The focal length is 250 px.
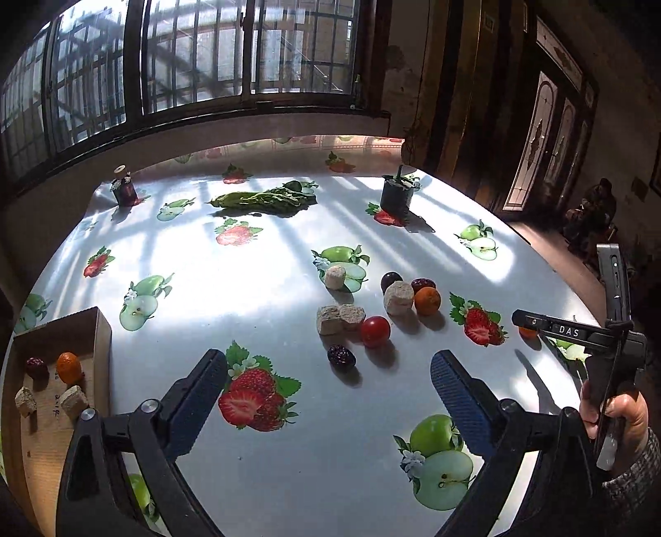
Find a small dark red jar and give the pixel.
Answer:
(124,191)

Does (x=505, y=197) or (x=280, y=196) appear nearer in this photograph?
(x=280, y=196)

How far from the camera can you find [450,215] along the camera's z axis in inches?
18.03

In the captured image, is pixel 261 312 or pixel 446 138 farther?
pixel 446 138

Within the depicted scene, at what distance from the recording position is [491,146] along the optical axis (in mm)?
1103

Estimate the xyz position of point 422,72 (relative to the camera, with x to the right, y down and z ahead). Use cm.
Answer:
(53.4, -117.3, 102.2)

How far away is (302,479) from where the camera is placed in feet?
0.48

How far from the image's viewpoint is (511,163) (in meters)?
1.74

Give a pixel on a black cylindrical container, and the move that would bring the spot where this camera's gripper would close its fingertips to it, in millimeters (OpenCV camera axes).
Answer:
[395, 194], offset (119, -184, 295)

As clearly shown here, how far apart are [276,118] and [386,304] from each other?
1143mm

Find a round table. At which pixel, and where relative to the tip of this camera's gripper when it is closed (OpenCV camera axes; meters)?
(289, 475), offset (-0.030, 0.114, 0.017)

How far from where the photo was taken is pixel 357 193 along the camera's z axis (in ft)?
1.66

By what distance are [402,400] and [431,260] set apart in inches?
8.75

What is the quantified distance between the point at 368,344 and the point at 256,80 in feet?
4.43

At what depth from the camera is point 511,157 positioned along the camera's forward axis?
1678mm

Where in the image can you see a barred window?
(198, 54)

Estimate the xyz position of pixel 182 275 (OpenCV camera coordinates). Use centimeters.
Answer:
(-19.2, -0.3, 29.4)

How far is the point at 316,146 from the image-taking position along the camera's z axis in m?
0.59

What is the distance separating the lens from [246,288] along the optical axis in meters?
0.29

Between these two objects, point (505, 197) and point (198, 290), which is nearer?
point (198, 290)

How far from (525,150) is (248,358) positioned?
9.398 ft
